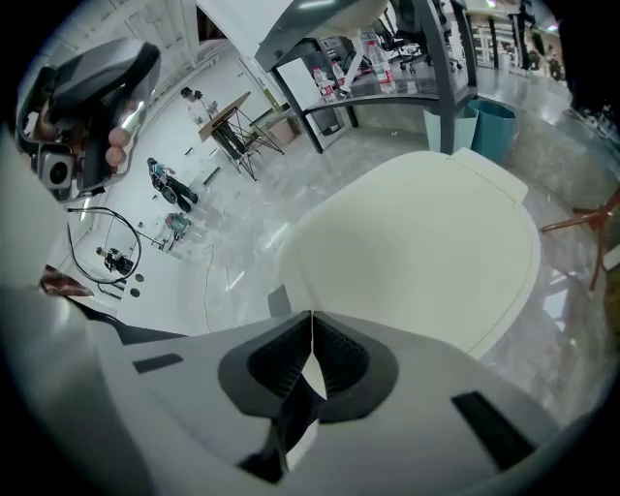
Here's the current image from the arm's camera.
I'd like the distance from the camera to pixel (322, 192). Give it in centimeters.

86.9 cm.

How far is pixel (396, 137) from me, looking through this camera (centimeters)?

79.1 cm.

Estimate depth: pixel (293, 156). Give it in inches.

54.1 in.

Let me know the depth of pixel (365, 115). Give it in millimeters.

948 mm.

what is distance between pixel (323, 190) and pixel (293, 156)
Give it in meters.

0.799 m.

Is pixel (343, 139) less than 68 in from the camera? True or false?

True.

